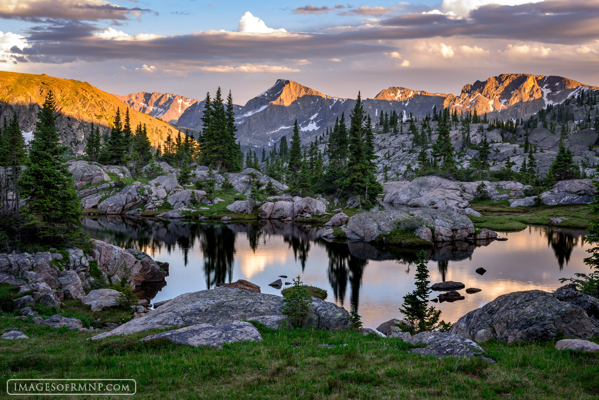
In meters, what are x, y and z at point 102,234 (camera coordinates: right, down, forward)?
(-38.55, 6.76, 70.31)

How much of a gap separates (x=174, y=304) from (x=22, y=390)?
43.9 ft

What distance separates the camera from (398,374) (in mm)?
11844

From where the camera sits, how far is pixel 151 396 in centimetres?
1055

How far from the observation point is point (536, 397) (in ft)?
33.3

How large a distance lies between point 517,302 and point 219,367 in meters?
15.6

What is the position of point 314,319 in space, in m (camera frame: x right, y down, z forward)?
(0.85, 6.73, 20.14)

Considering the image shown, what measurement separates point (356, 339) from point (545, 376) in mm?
7345

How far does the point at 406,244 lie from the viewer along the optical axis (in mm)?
65312

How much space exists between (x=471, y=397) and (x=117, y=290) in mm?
32925

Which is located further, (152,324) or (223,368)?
(152,324)

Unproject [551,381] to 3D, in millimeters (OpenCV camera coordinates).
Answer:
(7829, 5637, 11133)

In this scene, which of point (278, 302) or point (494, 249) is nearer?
point (278, 302)

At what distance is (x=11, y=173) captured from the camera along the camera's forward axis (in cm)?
7519

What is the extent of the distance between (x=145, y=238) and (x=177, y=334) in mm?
59927

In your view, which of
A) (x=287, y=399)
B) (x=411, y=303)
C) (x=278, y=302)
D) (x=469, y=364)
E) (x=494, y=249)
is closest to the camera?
(x=287, y=399)

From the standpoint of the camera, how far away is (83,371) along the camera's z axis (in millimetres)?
12180

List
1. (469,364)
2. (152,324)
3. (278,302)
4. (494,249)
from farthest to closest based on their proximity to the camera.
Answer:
(494,249)
(278,302)
(152,324)
(469,364)

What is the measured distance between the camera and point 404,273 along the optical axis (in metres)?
49.2

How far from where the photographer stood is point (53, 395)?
33.9 feet

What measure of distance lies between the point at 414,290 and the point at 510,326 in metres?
11.2

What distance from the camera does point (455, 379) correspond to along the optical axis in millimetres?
11328

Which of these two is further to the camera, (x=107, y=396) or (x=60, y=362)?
(x=60, y=362)
